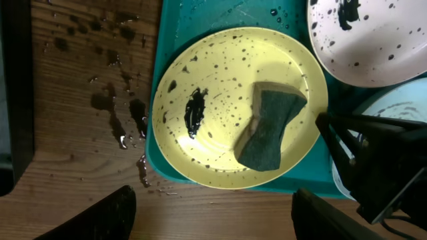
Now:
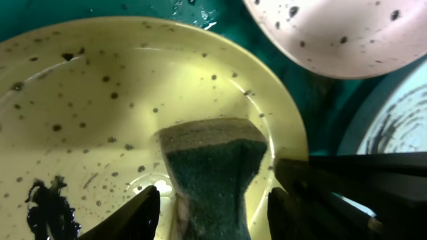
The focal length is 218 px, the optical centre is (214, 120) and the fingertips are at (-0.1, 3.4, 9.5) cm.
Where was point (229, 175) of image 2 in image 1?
[286, 108]
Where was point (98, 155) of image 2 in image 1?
[226, 84]
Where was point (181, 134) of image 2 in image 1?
[268, 84]
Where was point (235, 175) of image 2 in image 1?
[288, 110]
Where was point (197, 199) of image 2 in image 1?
[267, 116]
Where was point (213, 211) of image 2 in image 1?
[273, 123]
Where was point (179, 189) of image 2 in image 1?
[258, 111]
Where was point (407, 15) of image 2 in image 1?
[398, 58]
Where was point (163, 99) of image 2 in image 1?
[263, 67]
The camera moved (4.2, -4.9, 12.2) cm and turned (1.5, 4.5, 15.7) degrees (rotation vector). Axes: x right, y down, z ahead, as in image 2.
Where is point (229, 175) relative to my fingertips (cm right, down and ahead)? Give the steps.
Match in image 1: (286, 108)
Lens distortion: small
With the camera's turn undone = (286, 108) rotated by (-1.5, -4.5, -15.7) degrees = (263, 98)
Shift in y = 98 - 175 = -77 px
Pixels from centre = 98 - 120 = -22 px
Depth = (focal length * move down - pixels from centre * move ahead) / shift = (218 * (-4.9) - (-22) * 12.2) / (-77) = (-1068.2 - (-268.4)) / (-77) = -799.8 / (-77) = 10.4 cm
Right of the camera = (x - centre x) * depth / focal length = (229 - 214) * 10.4 / 218 = 0.7 cm
Down from the camera = (y - centre y) * depth / focal length = (175 - 120) * 10.4 / 218 = 2.6 cm
From the fingertips = (right, down, depth) - fingertips = (0.7, 2.6, 10.4) - (-0.1, 3.4, 9.5) = (0.8, -0.8, 0.9) cm
Would closing now pinch that exact spot? maybe
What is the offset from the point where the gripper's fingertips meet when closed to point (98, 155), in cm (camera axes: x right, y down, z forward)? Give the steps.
Match in image 1: (226, 84)
Lens distortion: small
With the camera's turn undone = (226, 84) rotated by (-1.5, -4.5, -15.7) degrees = (200, 90)
Shift in x = 200 - 98 = 102 px
Pixels from centre = 200 - 214 = -14 px
Depth = (focal length * move right - pixels from centre * move ahead) / shift = (218 * 4.2 - (-14) * 12.2) / 102 = (915.6 - (-170.8)) / 102 = 1086.4 / 102 = 10.7 cm
Right of the camera = (x - centre x) * depth / focal length = (98 - 214) * 10.7 / 218 = -5.7 cm
Down from the camera = (y - centre y) * depth / focal length = (155 - 120) * 10.7 / 218 = 1.7 cm
From the fingertips = (right, down, depth) - fingertips = (-5.7, 1.7, 10.7) - (-0.1, 3.4, 9.5) = (-5.6, -1.7, 1.2) cm
Would closing now pinch that exact spot? no
